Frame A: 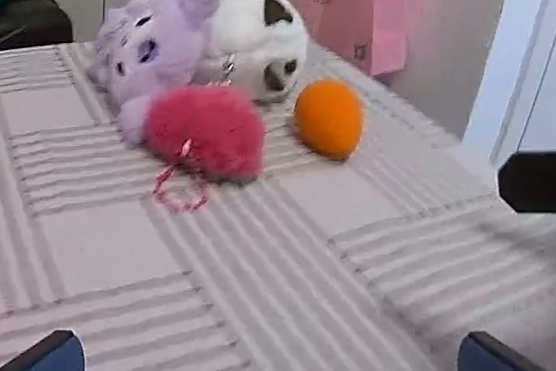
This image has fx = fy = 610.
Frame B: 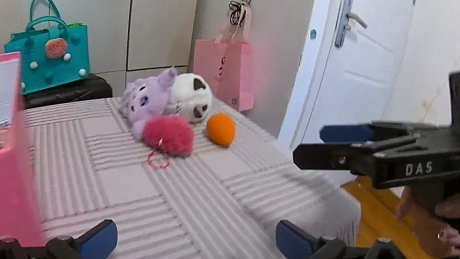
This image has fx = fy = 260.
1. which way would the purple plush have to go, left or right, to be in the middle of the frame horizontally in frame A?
Right.
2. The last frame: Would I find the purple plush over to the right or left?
Left.
